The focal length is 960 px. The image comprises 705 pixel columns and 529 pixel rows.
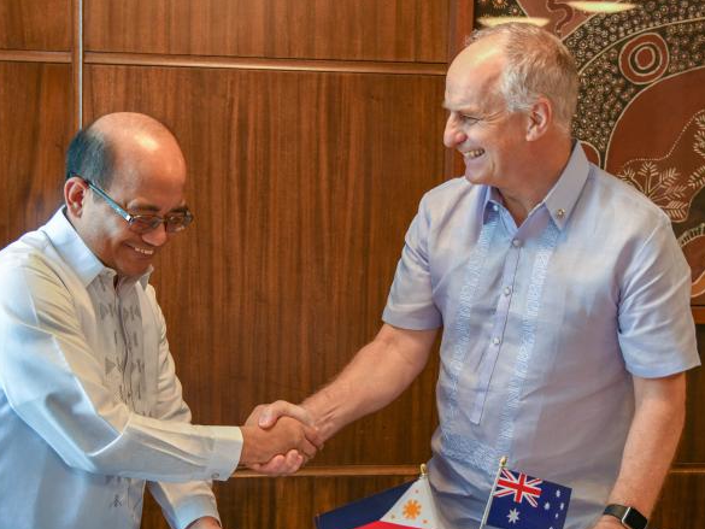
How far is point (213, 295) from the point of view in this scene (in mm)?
2981

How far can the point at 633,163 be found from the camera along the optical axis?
3017mm

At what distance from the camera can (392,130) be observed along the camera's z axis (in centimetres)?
299

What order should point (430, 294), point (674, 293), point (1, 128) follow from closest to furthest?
point (674, 293) → point (430, 294) → point (1, 128)

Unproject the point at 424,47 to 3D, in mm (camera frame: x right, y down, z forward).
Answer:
(222, -667, 2965)

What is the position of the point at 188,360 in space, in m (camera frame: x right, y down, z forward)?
(-0.51, 0.30, 2.99)

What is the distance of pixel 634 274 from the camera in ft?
6.06

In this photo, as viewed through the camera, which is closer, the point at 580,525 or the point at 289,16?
the point at 580,525

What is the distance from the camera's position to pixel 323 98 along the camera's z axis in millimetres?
2957

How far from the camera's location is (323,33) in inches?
115

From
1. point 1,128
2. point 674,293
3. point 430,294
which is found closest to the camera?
point 674,293

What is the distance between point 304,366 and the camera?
303 centimetres

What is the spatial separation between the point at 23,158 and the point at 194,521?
1.36 metres

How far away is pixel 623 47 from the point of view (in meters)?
2.98

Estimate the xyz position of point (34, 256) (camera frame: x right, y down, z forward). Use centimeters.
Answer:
(-58, -2, 175)

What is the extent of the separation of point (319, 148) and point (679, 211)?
3.76ft

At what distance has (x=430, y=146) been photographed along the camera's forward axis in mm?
2999

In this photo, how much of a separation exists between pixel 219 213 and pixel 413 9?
865 millimetres

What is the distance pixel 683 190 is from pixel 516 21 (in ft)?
2.47

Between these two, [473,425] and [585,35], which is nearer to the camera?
[473,425]

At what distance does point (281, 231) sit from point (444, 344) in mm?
1040

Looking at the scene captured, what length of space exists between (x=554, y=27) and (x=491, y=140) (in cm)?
121
